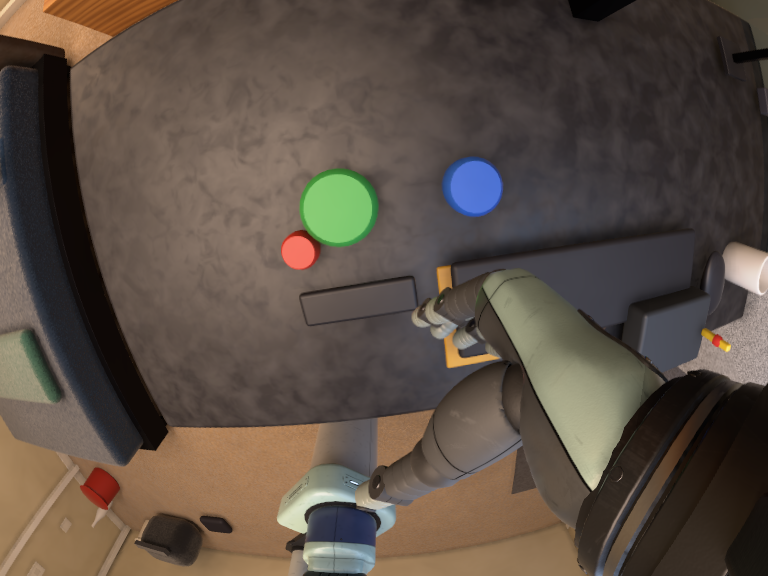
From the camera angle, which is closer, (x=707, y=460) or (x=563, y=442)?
(x=707, y=460)

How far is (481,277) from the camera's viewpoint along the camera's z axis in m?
0.148

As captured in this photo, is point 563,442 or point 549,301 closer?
point 563,442

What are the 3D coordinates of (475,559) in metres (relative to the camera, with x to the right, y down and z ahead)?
(0.656, 1.947, 1.813)

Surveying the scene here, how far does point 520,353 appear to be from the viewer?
0.093 m

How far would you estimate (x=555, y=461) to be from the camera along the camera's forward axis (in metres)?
0.063

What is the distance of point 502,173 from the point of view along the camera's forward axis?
408 millimetres

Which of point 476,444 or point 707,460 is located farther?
point 476,444

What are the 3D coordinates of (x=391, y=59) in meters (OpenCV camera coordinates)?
(0.009, -0.288, 0.359)

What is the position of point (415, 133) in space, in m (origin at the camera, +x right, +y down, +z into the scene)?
(0.039, -0.193, 0.392)

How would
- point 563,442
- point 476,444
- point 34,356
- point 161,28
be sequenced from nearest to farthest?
point 563,442 → point 476,444 → point 161,28 → point 34,356

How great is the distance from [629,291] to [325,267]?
456 mm

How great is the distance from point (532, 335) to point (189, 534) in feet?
9.351

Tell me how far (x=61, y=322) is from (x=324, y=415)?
1.320 m

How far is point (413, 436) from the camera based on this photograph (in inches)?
59.53

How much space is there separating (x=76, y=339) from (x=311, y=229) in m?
1.423

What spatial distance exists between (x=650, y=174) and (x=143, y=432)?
205.8 cm

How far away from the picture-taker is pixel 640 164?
395 millimetres

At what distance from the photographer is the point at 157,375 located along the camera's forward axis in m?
0.511

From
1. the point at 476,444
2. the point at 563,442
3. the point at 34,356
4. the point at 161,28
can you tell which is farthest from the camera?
the point at 34,356

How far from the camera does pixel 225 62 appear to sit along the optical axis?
35.1cm

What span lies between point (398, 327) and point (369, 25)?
41.7 centimetres

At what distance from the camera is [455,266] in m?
0.412
